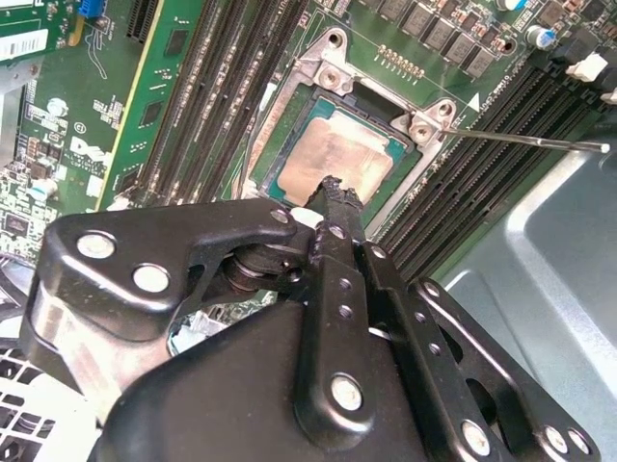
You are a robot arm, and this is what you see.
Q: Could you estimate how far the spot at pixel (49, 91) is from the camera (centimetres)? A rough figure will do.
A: 16 centimetres.
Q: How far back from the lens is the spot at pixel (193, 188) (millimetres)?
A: 187 millimetres.
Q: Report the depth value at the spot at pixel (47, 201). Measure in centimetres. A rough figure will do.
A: 20 centimetres.
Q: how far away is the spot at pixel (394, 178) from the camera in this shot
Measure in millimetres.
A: 184 millimetres.
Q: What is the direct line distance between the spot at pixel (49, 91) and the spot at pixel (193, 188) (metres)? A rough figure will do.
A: 0.07 metres.
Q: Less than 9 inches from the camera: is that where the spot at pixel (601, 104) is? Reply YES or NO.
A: YES.
